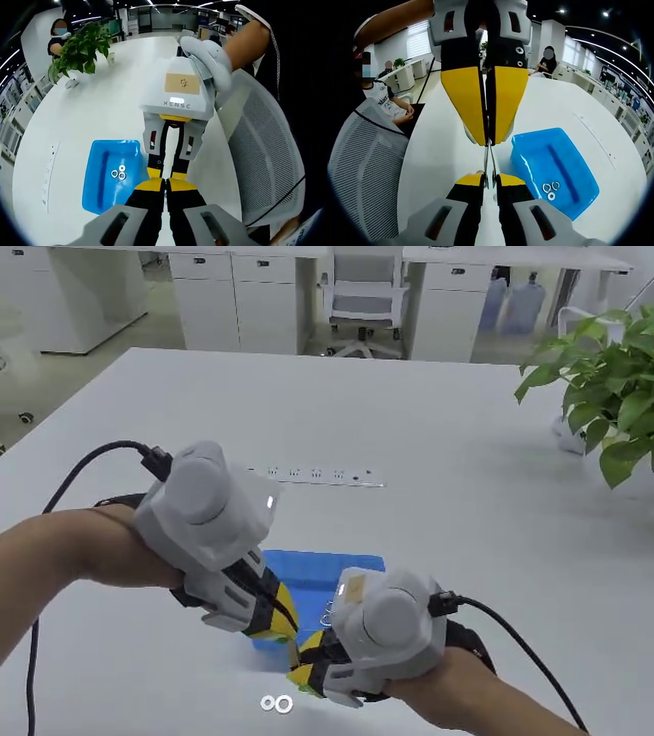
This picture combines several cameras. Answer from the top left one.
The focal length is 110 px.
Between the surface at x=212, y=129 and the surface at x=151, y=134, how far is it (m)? around 0.224 m
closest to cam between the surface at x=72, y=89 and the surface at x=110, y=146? the surface at x=110, y=146
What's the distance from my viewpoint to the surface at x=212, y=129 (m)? around 0.313 m
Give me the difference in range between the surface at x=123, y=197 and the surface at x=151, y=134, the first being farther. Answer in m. around 0.047 m
